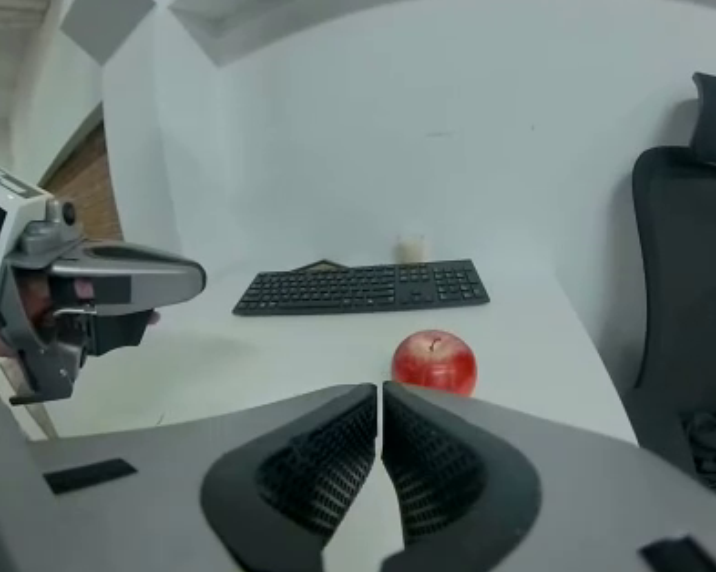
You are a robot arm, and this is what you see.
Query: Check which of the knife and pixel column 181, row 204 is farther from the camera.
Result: No knife in view
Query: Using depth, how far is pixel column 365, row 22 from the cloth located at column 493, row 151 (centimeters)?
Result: No cloth in view
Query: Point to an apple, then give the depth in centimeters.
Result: column 436, row 363, 23.4 cm
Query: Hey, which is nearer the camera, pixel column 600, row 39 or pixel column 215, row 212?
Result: pixel column 600, row 39
